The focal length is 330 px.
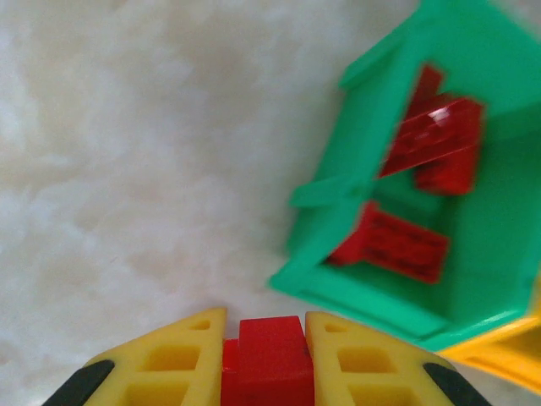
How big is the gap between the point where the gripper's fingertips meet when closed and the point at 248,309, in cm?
12.1

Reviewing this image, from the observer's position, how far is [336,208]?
0.145 metres

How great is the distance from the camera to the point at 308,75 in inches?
8.86

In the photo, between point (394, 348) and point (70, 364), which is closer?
point (394, 348)

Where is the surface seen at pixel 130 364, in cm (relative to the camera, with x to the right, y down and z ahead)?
(-2.6, 3.1, 6.4)

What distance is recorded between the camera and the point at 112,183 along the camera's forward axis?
7.47 inches

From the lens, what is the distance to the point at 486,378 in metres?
0.263

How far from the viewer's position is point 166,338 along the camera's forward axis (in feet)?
0.239

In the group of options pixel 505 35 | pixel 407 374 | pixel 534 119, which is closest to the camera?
pixel 407 374

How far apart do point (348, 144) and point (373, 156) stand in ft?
0.147

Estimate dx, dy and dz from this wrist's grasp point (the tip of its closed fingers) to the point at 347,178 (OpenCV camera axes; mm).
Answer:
(36, -46, 52)

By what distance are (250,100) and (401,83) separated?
0.311 feet

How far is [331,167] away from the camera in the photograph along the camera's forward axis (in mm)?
199

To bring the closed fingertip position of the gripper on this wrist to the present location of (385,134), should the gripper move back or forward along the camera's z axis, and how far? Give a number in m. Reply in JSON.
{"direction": "forward", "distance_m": 0.056}

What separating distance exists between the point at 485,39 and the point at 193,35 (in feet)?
0.547

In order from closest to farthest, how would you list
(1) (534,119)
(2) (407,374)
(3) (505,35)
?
1. (2) (407,374)
2. (3) (505,35)
3. (1) (534,119)

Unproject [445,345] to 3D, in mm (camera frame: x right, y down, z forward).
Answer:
(110, 85, 200)

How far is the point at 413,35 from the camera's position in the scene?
0.156 meters

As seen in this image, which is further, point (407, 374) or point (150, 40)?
point (150, 40)

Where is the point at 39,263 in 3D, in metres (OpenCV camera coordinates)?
(-0.123, 0.031, 0.179)

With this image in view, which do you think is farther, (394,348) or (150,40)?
(150,40)

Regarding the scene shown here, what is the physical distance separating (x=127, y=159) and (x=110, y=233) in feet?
0.142

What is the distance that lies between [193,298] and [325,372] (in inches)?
5.90

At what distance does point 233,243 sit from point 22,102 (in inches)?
5.53

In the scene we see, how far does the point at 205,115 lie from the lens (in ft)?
0.674

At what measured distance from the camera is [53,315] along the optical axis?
180 millimetres

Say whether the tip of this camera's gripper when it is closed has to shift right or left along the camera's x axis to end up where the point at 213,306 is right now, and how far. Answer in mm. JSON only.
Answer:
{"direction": "left", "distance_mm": 32}
